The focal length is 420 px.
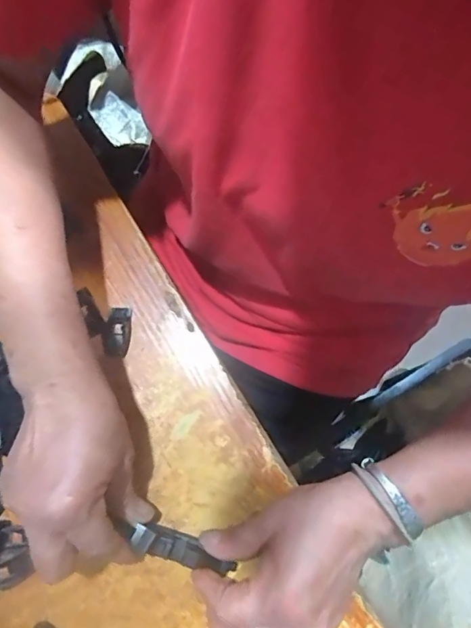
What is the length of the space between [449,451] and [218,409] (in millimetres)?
169

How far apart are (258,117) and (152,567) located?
0.317 meters

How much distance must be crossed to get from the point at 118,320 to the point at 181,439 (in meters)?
0.112

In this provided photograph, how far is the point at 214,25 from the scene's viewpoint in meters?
0.200

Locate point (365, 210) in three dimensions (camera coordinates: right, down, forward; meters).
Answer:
(0.074, -0.059, 0.242)

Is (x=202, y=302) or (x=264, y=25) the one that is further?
(x=202, y=302)

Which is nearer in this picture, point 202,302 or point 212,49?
point 212,49

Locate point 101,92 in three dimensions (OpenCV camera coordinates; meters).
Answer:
(-0.168, -0.279, 0.533)

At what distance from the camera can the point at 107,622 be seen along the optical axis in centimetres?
30.8

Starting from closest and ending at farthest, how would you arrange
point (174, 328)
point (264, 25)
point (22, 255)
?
point (264, 25) → point (22, 255) → point (174, 328)

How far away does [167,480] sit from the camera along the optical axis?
33.0 cm

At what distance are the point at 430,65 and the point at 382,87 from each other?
0.072 ft

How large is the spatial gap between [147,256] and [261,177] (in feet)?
0.517

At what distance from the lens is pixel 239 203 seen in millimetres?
286

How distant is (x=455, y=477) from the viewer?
27.8 centimetres

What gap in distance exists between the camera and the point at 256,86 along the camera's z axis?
220mm

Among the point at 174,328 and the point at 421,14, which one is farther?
the point at 174,328

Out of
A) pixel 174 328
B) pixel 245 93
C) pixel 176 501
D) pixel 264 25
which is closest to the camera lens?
pixel 264 25

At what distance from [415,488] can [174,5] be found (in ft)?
1.023

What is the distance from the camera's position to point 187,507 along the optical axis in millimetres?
326

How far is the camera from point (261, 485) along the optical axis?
12.95 inches

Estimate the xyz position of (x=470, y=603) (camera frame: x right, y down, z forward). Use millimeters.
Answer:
(358, 440, 645)

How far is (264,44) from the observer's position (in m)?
0.204
